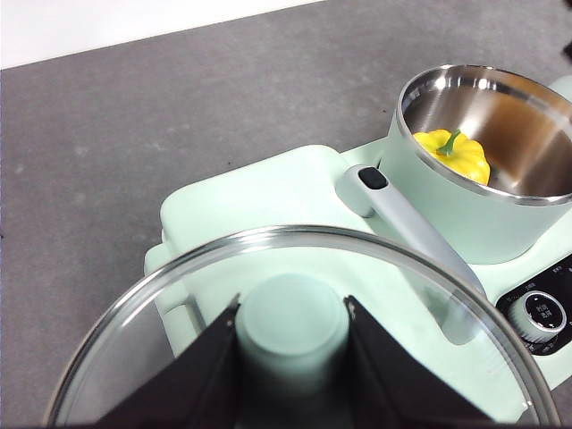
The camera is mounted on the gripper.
Taking the surface at (508, 211) as the reference, the surface at (542, 129) is farther away by 7.7 centimeters.
A straight line from the surface at (56, 109) to the yellow pumpkin at pixel (453, 155) would be 45.5 centimeters long.
The depth of the surface at (88, 186) is 42.6 centimeters.
From the lens, the yellow pumpkin at pixel (453, 155) is about 33.9 centimeters away.
